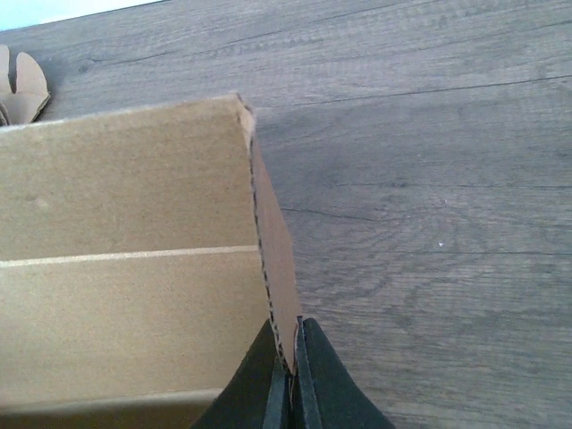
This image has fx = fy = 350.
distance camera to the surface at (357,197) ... 0.216 m
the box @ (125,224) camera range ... 0.092 m
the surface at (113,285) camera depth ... 0.113 m
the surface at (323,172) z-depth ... 0.230 m
